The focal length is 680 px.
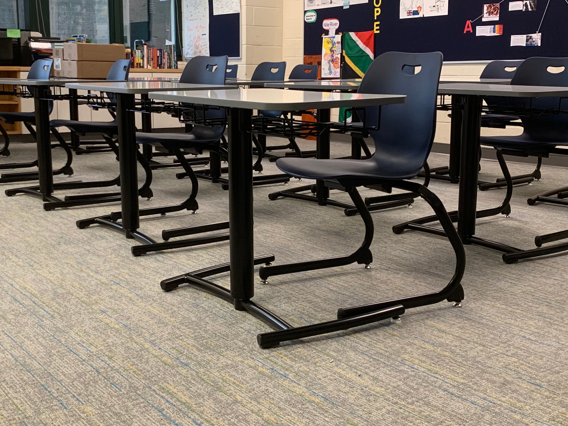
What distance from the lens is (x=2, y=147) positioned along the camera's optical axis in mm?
6539

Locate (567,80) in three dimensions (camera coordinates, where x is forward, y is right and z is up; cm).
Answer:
(343, 143, 67)

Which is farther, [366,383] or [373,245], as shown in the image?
[373,245]

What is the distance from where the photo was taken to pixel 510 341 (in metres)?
1.99

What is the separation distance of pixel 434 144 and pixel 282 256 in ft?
13.8

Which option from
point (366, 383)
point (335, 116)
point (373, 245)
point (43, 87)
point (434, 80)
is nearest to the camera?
point (366, 383)

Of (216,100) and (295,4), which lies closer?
(216,100)

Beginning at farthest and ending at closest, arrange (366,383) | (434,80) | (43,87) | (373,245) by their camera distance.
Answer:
(43,87) > (373,245) > (434,80) > (366,383)

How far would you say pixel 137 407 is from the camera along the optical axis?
1.59 meters

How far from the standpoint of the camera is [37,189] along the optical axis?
4245 mm

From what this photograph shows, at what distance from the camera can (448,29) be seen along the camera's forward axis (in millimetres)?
6146

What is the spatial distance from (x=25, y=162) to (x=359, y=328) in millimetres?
4352

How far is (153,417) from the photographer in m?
1.54

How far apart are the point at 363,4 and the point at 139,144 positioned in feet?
12.9

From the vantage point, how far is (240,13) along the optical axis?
763 centimetres

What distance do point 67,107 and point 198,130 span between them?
13.4 feet

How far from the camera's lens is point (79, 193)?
423cm

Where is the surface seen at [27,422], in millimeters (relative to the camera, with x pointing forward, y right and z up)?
(1514, -575, -469)

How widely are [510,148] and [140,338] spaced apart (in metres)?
2.10

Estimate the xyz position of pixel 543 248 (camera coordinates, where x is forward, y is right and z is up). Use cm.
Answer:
(291, 111, -15)

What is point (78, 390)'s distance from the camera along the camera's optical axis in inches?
65.7

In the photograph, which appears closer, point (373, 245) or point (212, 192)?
point (373, 245)

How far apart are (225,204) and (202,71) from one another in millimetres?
782
